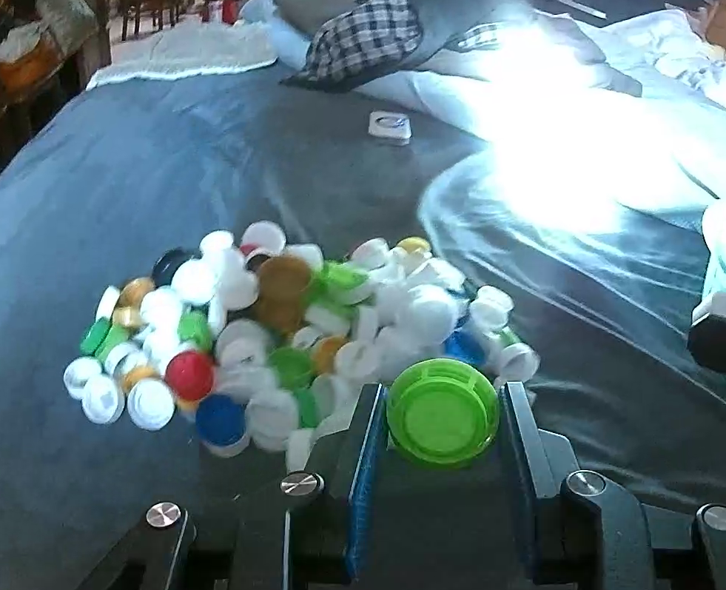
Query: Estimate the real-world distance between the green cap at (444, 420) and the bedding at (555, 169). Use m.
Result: around 0.612m
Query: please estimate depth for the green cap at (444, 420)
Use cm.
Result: around 10.8cm
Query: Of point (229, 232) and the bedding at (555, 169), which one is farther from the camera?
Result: the bedding at (555, 169)
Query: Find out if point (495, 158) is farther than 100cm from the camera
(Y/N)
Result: N
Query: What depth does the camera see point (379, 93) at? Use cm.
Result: around 72.9cm
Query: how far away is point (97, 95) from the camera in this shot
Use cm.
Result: around 67.6cm
